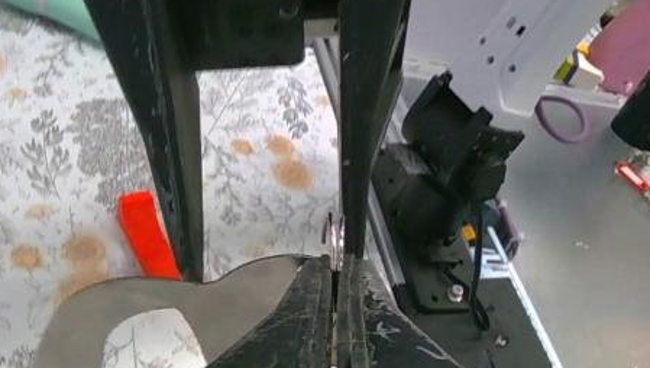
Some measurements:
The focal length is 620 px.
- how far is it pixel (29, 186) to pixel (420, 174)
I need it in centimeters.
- 31.4 cm
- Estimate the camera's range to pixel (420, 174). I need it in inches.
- That's 20.7 in.
